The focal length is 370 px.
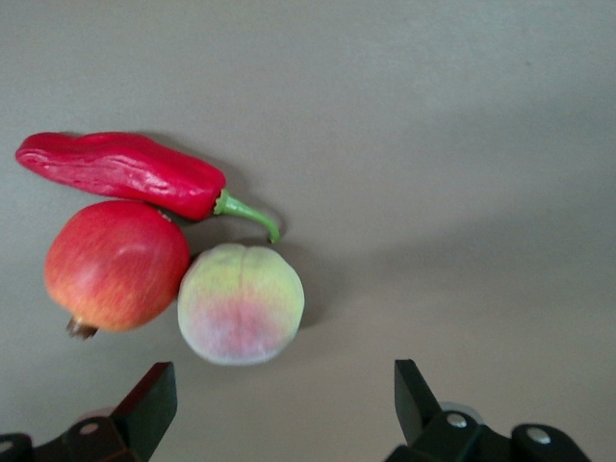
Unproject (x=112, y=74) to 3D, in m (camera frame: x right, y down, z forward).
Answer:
(-0.127, -0.101, 0.236)

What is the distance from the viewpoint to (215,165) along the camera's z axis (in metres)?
0.25

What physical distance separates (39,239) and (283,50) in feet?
0.70

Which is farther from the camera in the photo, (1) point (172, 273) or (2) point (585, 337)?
(2) point (585, 337)

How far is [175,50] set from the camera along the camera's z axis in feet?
0.77

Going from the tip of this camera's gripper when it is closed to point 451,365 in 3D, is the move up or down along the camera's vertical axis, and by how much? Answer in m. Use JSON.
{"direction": "down", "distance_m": 0.042}

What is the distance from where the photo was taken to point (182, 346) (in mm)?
282

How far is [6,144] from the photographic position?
0.25 metres

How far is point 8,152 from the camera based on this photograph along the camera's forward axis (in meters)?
0.25

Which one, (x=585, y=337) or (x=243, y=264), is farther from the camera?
(x=585, y=337)

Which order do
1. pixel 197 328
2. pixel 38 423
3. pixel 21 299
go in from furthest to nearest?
pixel 38 423, pixel 21 299, pixel 197 328

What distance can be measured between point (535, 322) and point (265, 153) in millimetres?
233

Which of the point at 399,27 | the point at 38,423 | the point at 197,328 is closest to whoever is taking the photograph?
the point at 197,328

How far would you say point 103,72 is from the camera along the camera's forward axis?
0.24 meters

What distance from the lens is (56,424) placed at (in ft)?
0.98

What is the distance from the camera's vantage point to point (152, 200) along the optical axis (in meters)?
0.22

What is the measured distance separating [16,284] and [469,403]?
0.35m

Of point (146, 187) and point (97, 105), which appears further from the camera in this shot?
point (97, 105)

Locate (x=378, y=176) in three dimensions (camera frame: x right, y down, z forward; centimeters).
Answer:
(4.6, -3.8, 25.2)

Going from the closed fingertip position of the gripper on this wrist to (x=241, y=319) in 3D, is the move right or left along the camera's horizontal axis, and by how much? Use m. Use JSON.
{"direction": "left", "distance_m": 0.027}

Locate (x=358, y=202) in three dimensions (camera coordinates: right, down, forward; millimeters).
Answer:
(33, -21, 256)

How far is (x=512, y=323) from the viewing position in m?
0.28

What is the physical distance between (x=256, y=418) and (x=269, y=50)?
0.27m

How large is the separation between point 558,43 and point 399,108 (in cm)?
10.5

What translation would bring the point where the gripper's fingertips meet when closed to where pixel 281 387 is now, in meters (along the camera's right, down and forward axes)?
(-0.012, 0.061, 0.126)

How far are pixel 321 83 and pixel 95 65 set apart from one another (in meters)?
0.14

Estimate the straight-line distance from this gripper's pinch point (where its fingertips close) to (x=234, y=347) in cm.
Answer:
5.5
